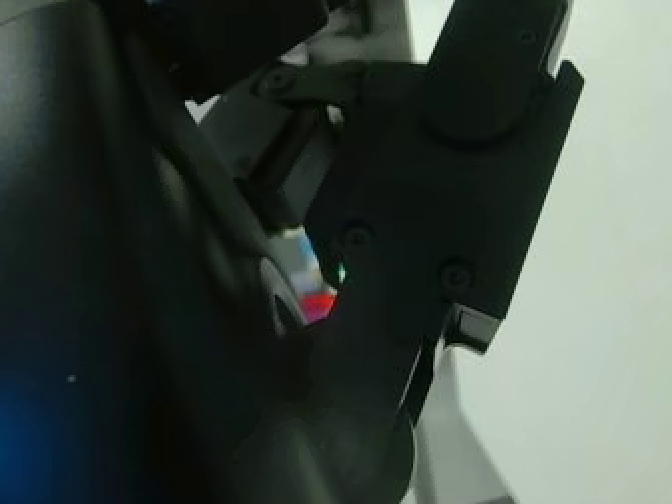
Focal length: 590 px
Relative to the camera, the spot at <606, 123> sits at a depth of 32.9 centimeters.
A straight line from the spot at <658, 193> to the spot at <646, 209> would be 1.6 centimeters long.
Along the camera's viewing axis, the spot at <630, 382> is 40.3 centimeters out.
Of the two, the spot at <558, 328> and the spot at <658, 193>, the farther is the spot at <558, 328>.
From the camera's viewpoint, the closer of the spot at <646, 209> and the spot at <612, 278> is the spot at <646, 209>.
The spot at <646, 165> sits 31.1 centimeters from the camera.
